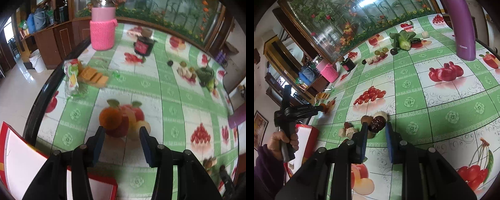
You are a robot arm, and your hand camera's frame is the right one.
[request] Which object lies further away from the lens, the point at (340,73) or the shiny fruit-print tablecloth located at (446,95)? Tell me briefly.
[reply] My answer is the point at (340,73).
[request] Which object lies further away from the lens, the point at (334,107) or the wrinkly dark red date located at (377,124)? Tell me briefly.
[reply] My answer is the point at (334,107).
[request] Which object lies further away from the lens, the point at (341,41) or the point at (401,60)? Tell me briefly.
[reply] My answer is the point at (341,41).
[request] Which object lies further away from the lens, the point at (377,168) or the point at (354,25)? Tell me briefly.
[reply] My answer is the point at (354,25).
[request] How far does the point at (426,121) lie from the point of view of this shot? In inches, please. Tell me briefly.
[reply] Its depth is about 5.0 inches.
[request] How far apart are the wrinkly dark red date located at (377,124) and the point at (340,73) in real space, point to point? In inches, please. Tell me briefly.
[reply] Close to 19.9 inches.
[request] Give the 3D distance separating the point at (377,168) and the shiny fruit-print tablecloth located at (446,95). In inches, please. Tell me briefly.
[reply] I get 6.5 inches.
